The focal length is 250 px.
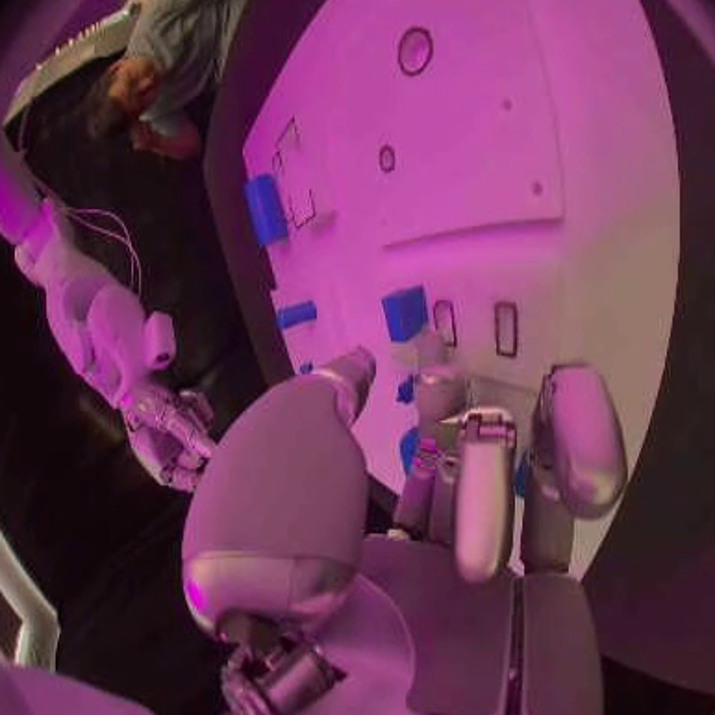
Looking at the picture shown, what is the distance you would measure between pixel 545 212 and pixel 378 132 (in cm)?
9.8

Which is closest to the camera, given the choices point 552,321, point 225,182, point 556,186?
point 556,186

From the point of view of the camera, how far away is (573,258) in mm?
79

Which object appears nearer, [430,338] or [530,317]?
[530,317]

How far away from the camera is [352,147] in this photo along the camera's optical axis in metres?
0.145

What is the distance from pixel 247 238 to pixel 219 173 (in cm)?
14.6

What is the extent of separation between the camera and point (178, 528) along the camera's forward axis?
776 mm

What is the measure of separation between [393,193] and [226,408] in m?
1.013

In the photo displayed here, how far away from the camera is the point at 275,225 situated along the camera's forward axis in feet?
0.775

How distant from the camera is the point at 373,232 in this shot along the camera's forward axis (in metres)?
0.161

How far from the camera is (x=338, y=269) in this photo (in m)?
0.207

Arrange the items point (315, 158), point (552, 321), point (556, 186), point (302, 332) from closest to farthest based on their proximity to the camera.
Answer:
point (556, 186), point (552, 321), point (315, 158), point (302, 332)

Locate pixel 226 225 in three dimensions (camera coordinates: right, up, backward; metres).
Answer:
(-0.249, 0.205, -0.424)

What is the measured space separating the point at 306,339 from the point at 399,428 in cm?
13.4

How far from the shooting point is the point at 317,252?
0.222 metres

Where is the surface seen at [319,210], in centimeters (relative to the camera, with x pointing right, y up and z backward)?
(-2.9, 8.9, -17.8)

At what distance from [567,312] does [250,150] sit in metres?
0.340

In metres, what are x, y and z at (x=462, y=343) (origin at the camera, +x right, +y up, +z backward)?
(0.059, 0.007, -0.133)

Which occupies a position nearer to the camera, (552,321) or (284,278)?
(552,321)

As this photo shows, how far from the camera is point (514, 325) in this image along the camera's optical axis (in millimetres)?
105

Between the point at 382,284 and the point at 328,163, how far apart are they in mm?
85

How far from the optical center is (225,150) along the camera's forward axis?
0.334 metres

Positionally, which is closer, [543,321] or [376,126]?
[543,321]
